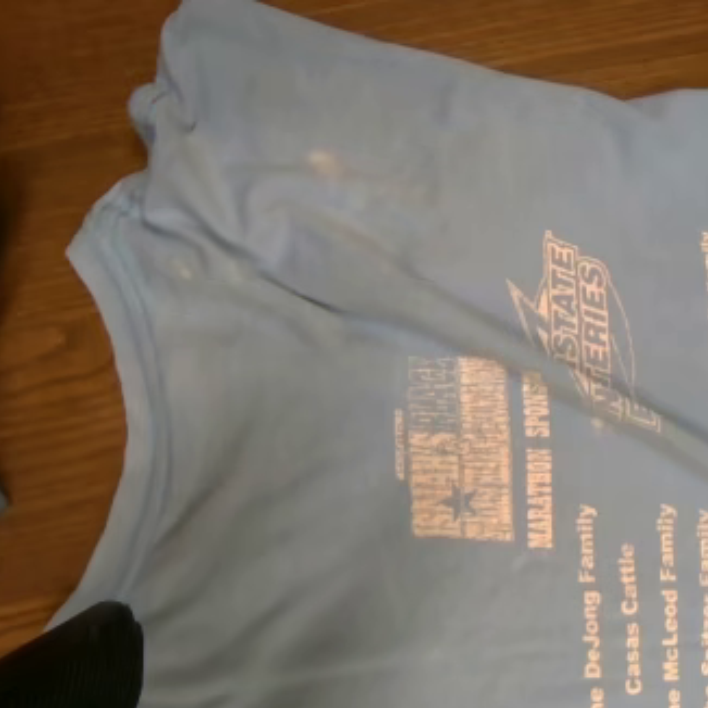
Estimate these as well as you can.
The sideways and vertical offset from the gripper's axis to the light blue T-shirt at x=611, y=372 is 9 cm to the right and 8 cm down.
